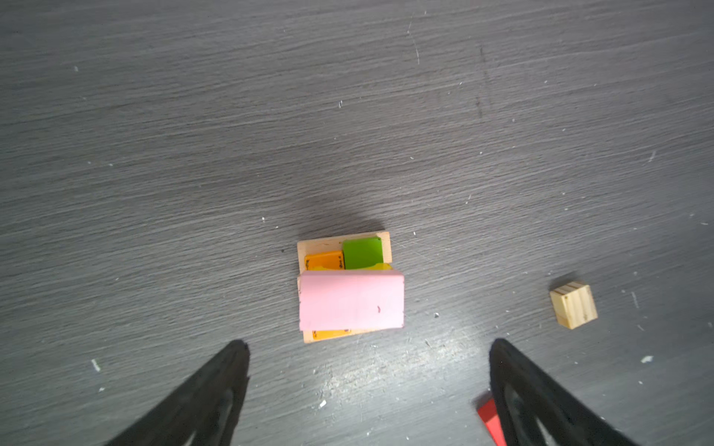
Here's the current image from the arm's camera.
Input: is the orange block near (324,260) on the left or right of the robot's hand in this shot?
Output: Left
Input: How do I get the orange block near (324,260) to the location of the pink block near (351,300)? Answer in camera directions: left/right, up/down, forward/back. Use centimeters.
Output: Right 2.2 centimeters, then down 1.2 centimeters, then back 4.8 centimeters
Input: Is the green block near (362,252) more than 5 centimeters off-axis relative to the gripper?
Output: No
